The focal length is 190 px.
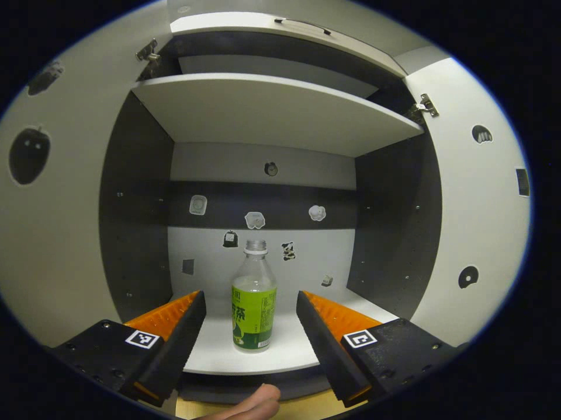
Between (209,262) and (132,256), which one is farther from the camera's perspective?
(209,262)

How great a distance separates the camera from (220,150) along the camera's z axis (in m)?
0.385

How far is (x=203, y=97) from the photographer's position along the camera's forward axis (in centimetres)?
20.2

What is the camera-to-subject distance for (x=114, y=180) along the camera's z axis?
5.75 inches

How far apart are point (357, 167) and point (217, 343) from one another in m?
0.565

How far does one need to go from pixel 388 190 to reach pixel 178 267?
0.509 m

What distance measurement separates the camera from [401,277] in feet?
0.998

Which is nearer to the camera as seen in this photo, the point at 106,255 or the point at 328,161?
the point at 106,255

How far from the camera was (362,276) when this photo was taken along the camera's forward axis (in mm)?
428

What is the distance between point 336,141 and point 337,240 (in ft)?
0.911

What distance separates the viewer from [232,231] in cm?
38.8

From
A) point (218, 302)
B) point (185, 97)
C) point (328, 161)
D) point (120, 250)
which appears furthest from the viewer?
point (328, 161)

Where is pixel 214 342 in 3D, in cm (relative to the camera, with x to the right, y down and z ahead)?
(-10.0, 25.8, 22.7)

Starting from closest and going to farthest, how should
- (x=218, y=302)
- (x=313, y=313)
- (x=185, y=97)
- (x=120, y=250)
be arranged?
(x=313, y=313) → (x=120, y=250) → (x=185, y=97) → (x=218, y=302)

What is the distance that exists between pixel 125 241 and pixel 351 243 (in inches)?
19.86

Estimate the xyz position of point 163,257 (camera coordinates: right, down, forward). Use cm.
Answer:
(-23.4, 11.1, 31.5)

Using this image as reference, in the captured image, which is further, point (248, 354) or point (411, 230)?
point (411, 230)

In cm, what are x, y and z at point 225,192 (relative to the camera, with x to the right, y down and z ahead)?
(-11.7, -4.4, 38.5)

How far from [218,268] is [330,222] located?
29.6cm

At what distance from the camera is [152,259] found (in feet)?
0.842

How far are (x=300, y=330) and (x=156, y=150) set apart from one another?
1.516 ft

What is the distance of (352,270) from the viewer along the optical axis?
476 millimetres

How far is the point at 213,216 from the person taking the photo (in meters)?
0.375
